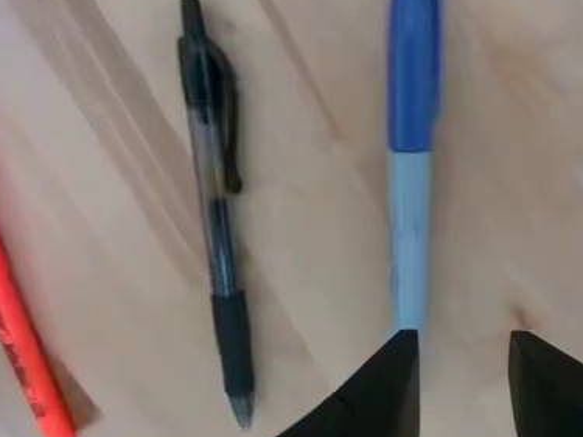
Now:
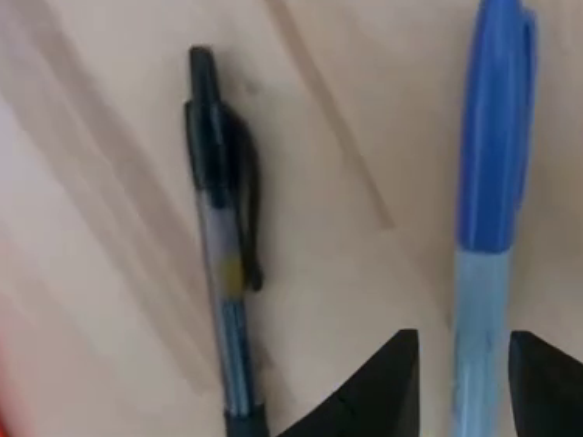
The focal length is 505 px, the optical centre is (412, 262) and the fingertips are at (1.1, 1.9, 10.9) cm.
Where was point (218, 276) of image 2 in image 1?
[206, 182]
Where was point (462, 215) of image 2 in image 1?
[390, 123]
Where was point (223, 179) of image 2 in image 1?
[209, 100]
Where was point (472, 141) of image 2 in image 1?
[395, 61]
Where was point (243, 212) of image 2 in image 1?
[225, 126]
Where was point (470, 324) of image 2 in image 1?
[398, 209]
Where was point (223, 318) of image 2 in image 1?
[209, 217]
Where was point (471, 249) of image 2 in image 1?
[399, 151]
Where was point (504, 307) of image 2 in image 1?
[428, 199]
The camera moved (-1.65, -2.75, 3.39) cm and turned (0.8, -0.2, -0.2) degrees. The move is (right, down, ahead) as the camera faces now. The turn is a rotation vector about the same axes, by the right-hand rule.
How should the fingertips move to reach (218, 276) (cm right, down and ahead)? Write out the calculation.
Match in image 1: (206, 182)
Lens distortion: small
With the camera's turn undone = (206, 182) rotated by (-0.8, 0.2, 0.2) degrees = (209, 189)
Parallax in y = 189 - 276 = -87 px
Pixels from centre = 189 - 262 = -73 px
Depth = (focal length · move down - pixels from centre · move ahead) / parallax = (505 · (-2.75) - (-73) · 3.39) / (-87) = (-1388.75 - (-247.47)) / (-87) = -1141.28 / (-87) = 13.1 cm
Right of the camera = (x - centre x) · depth / focal length = (218 - 412) · 13.1 / 505 = -5.0 cm
Down from the camera = (y - centre y) · depth / focal length = (276 - 262) · 13.1 / 505 = 0.4 cm
Offset = (right, down, depth) - fingertips = (-5.0, 0.4, 13.1) - (1.1, 1.9, 10.9) = (-6.1, -1.5, 2.2) cm
Between the fingers? no
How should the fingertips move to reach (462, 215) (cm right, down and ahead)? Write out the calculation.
Match in image 1: (390, 123)
Lens distortion: small
With the camera's turn undone = (390, 123) rotated by (-0.8, 0.2, 0.2) degrees = (392, 131)
Parallax in y = 131 - 215 = -84 px
Pixels from centre = 131 - 262 = -131 px
Depth = (focal length · move down - pixels from centre · move ahead) / parallax = (505 · (-2.75) - (-131) · 3.39) / (-84) = (-1388.75 - (-444.09)) / (-84) = -944.66 / (-84) = 11.2 cm
Right of the camera = (x - centre x) · depth / focal length = (462 - 412) · 11.2 / 505 = 1.1 cm
Down from the camera = (y - centre y) · depth / focal length = (215 - 262) · 11.2 / 505 = -1.0 cm
Offset = (right, down, depth) - fingertips = (1.1, -1.0, 11.2) - (1.1, 1.9, 10.9) = (0.0, -2.9, 0.3) cm
Between the fingers? no
